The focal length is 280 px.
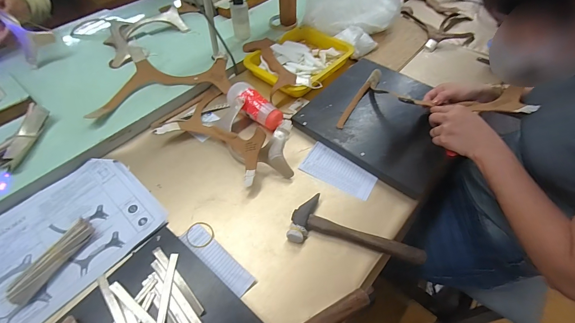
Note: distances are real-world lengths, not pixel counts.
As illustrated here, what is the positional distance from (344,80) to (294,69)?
0.424ft

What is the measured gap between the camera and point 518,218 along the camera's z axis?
407 millimetres

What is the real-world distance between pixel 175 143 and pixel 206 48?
0.366 m

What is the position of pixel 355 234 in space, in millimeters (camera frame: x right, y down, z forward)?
(111, 118, 457)

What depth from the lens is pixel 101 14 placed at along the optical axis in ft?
2.827

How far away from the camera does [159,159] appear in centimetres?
56.8

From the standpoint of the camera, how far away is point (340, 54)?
0.748 metres

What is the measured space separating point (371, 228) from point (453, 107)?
0.830 feet

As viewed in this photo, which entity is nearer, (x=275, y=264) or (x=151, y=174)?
(x=275, y=264)

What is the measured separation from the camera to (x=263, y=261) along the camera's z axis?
0.449 metres

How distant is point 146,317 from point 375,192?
1.351ft

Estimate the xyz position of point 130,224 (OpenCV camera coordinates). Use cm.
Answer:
(-26.7, 10.8, 48.2)

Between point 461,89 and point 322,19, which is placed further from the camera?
point 322,19

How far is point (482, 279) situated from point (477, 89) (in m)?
0.377

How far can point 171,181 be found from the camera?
0.539 m

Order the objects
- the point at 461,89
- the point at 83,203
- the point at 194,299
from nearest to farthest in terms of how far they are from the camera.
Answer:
the point at 194,299 → the point at 83,203 → the point at 461,89

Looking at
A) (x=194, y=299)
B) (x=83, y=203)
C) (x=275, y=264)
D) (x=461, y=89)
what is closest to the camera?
(x=194, y=299)

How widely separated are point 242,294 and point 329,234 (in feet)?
0.535

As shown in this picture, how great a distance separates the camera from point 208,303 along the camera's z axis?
15.48 inches

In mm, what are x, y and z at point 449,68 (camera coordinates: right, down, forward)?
(426, -247, 746)

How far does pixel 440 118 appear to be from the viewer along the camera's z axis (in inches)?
19.59

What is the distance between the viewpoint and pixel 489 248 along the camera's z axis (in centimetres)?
53.8
